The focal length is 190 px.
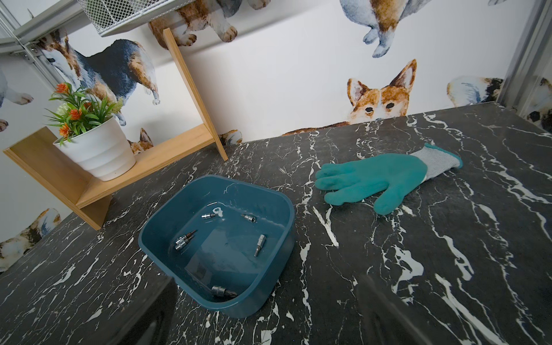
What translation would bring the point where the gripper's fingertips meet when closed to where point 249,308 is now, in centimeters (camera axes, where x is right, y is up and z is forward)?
(-2.1, -9.0, 12.3)

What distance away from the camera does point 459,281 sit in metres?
0.209

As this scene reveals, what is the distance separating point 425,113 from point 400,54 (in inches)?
5.48

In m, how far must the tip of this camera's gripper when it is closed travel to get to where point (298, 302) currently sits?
0.176

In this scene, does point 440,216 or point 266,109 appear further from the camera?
point 266,109

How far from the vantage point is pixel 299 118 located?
571 mm

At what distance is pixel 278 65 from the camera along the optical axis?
50.5cm

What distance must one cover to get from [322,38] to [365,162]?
0.971ft

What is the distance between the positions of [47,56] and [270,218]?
2.971 feet

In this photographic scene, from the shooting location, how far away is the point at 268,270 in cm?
21.6

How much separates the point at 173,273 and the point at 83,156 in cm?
40.5

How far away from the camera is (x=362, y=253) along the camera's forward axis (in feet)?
0.850

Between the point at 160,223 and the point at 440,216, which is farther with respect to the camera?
the point at 160,223

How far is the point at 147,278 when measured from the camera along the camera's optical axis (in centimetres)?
33.1

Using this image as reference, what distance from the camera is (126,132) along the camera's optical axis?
0.754 meters

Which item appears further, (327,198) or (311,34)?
(311,34)

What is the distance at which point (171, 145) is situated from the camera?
1.869 feet

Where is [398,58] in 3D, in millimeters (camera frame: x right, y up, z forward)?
(299, 248, 443)

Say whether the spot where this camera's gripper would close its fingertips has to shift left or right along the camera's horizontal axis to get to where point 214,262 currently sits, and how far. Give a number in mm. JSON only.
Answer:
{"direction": "left", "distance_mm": 87}

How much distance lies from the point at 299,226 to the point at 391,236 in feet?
0.426

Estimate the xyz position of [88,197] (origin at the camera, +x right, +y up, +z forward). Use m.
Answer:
(-0.434, -0.051, 0.467)

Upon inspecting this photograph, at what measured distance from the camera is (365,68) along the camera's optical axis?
0.467m

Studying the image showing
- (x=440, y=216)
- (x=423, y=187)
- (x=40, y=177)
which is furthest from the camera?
(x=40, y=177)

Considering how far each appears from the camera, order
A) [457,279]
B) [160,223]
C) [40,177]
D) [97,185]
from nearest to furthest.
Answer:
[457,279]
[160,223]
[40,177]
[97,185]

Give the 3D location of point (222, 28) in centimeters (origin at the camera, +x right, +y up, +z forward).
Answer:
(-11.4, 34.1, 48.1)

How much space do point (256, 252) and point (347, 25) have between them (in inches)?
19.05

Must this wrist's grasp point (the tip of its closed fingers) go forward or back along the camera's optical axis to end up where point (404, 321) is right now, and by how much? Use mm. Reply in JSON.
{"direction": "back", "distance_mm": 30}
